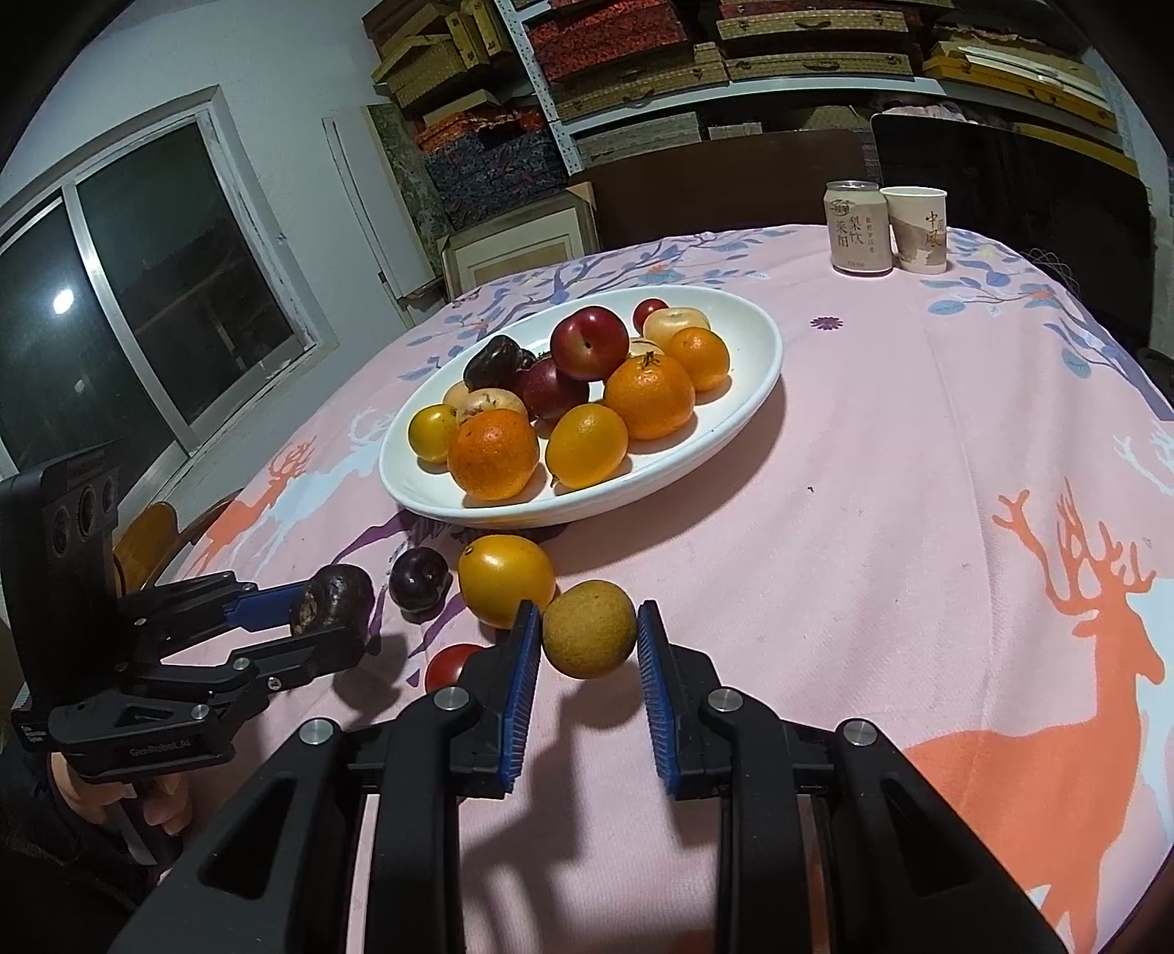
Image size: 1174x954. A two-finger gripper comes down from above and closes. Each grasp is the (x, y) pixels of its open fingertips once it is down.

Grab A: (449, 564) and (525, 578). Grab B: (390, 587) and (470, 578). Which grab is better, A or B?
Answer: B

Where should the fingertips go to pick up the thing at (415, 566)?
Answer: [[386, 580], [471, 611]]

